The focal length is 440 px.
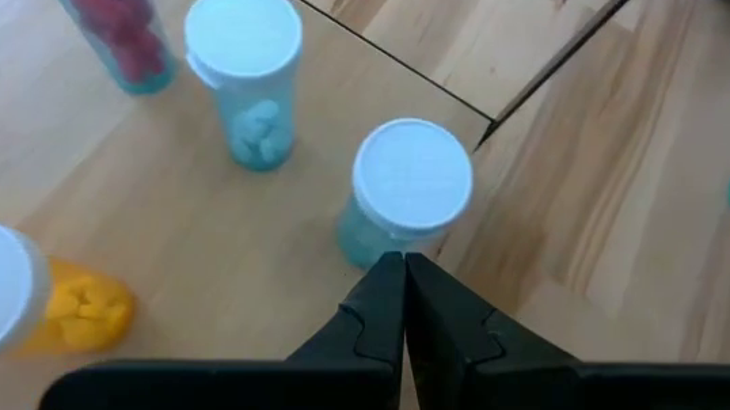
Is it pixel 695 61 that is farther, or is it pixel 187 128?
pixel 695 61

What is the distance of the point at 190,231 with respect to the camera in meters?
0.142

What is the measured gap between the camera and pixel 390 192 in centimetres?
9.2

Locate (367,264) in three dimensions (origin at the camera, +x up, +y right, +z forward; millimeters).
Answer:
(-19, 1, 142)

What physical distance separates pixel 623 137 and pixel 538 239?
3.21 inches

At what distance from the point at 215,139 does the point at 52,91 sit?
0.056 m

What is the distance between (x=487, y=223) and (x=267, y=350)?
0.119 metres

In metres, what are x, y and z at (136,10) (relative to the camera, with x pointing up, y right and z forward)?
(0.056, -0.066, 0.126)

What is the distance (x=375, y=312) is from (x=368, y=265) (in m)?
0.069

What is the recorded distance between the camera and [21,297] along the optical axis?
0.076m

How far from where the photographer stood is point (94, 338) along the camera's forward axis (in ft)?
0.403

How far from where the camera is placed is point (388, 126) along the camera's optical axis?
3.78 inches

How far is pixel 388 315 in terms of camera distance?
0.239 ft

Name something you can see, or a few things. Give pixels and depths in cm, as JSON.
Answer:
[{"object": "shelf", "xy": [97, 194], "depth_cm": 14.0}]

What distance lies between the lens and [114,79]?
5.83 inches

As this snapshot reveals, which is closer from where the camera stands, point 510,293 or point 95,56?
point 95,56

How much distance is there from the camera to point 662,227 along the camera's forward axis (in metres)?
0.220

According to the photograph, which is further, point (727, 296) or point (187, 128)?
point (727, 296)
